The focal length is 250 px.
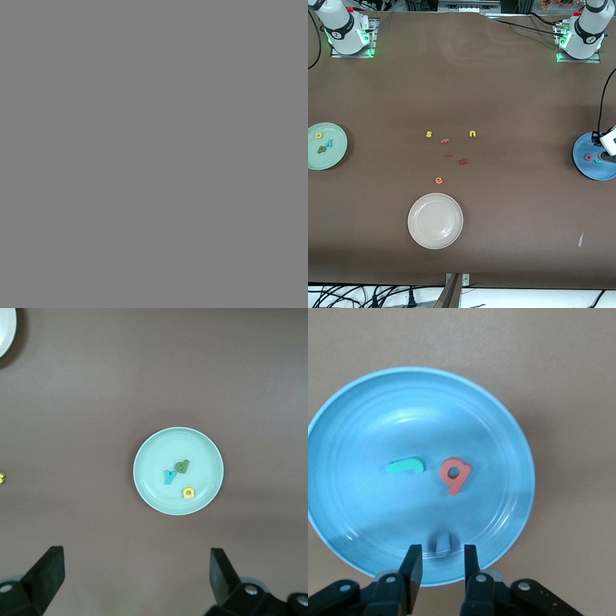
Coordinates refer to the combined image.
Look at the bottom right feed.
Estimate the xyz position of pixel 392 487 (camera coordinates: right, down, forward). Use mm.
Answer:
(-64, 23, 225)

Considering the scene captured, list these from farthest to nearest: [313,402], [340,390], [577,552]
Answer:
[577,552], [313,402], [340,390]

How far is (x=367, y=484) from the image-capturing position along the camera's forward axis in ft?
0.733

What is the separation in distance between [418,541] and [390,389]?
0.141m

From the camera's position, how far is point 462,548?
23.6 centimetres

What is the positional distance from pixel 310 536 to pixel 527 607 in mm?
231

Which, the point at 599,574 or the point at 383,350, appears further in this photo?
the point at 599,574

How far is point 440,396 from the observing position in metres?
0.203

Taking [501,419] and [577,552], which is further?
[577,552]

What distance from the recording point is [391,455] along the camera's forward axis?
0.716 ft

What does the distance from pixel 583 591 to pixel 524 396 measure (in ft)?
0.734

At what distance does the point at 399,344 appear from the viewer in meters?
0.200

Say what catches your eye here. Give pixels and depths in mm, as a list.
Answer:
- blue plate (367, 423): 209 mm

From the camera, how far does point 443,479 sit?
214 millimetres

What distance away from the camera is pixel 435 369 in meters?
0.186

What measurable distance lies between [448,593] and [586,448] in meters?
0.207

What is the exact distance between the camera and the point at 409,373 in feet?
0.623

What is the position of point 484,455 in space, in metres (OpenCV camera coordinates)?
(0.019, -0.005, 0.220)
